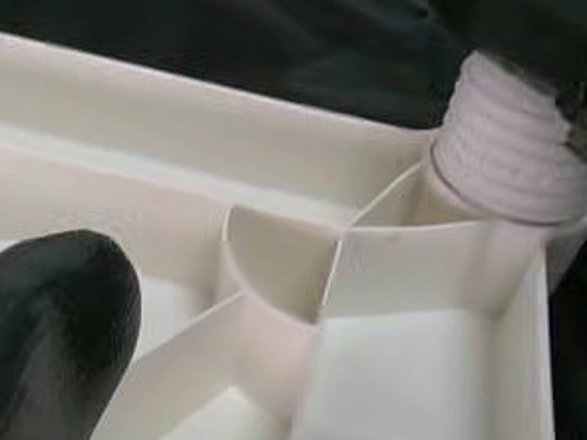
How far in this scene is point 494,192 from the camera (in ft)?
0.676

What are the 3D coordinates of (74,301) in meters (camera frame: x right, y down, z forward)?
(-0.022, 0.008, 0.081)

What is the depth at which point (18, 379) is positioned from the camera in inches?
2.65

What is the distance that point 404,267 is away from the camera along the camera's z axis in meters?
0.209

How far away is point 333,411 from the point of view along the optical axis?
7.52 inches

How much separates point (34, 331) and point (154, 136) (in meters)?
0.153

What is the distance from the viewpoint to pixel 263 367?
198mm

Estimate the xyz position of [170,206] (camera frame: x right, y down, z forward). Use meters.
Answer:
(-0.032, -0.004, 0.210)

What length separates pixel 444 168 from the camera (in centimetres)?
21.3

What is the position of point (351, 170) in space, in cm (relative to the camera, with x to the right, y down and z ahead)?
(1.7, -1.4, 22.6)

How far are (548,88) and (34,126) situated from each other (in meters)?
0.135

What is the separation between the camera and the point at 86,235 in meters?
0.096

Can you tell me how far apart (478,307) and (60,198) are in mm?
115

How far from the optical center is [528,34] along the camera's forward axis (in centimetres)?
17.7

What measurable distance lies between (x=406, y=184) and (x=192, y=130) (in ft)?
0.198

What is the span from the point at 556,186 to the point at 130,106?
0.114 m

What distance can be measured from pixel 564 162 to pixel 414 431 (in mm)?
75

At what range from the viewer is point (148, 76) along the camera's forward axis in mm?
215
